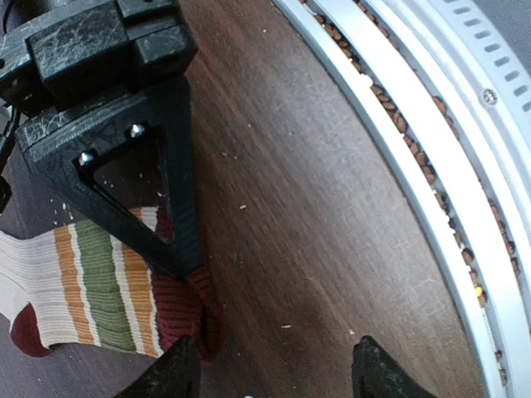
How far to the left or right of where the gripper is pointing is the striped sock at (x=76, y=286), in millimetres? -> 128 millimetres to the left
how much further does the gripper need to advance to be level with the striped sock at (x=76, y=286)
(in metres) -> 0.047 metres
